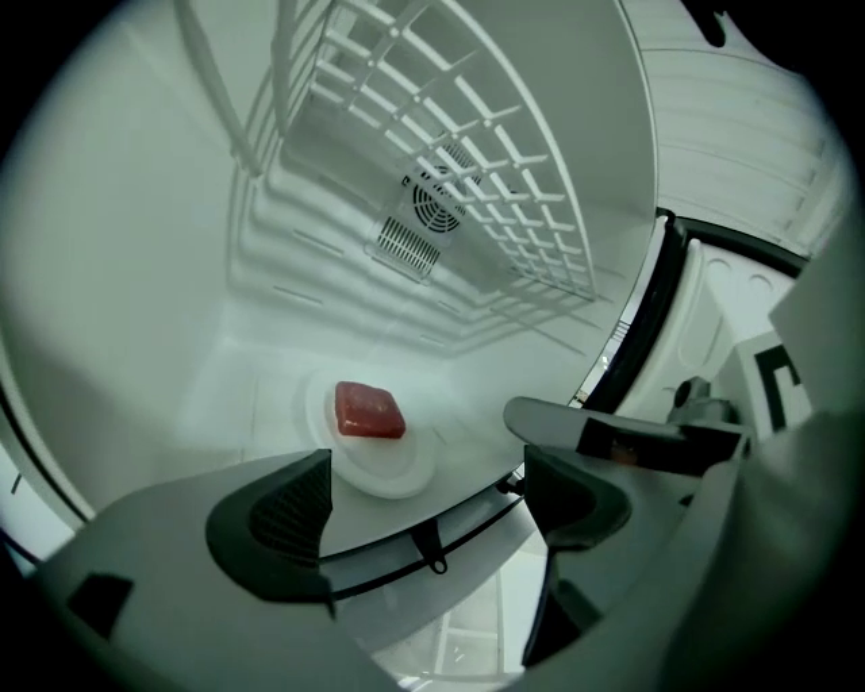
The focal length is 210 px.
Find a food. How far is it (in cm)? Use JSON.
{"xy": [368, 411], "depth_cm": 18.7}
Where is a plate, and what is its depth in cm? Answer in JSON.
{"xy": [393, 465], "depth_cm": 16.4}
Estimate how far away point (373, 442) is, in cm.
17.4
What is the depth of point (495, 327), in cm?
32.7
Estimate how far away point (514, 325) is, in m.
0.305
